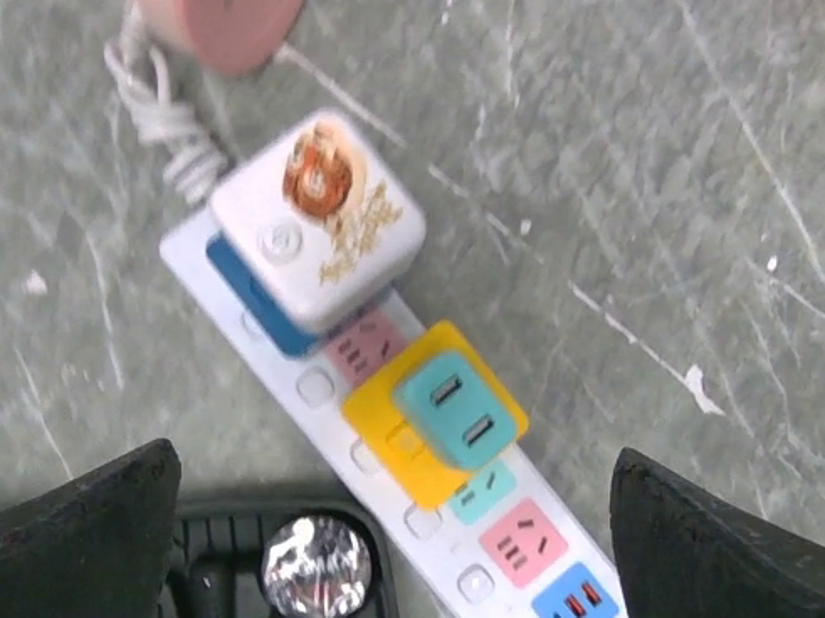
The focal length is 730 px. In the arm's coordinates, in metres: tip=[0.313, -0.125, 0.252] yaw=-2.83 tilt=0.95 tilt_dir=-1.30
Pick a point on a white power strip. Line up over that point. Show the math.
White power strip: pixel (511, 563)
Where the gripper would land: (383, 438)
Error right in the image: about 0.066 m
Error up in the image: about -0.062 m
Image right, in the arm's axes = (cos(yaw), sin(yaw)) = (cos(-2.83), sin(-2.83)) = (-0.952, -0.307)
Image up, in the arm's axes = (-sin(yaw), cos(yaw)) = (0.307, -0.952)
Move = error right * image right + error up * image up = 0.066 * (-0.952, -0.307) + (-0.062) * (0.307, -0.952) = (-0.082, 0.039) m
Goal = tip + move = (0.313, -0.125) + (-0.082, 0.039) = (0.231, -0.086) m
Length of the move = sqrt((-0.082)^2 + 0.039^2) = 0.091 m
Lined up already (within 0.02 m)? 0.091 >= 0.02, so no
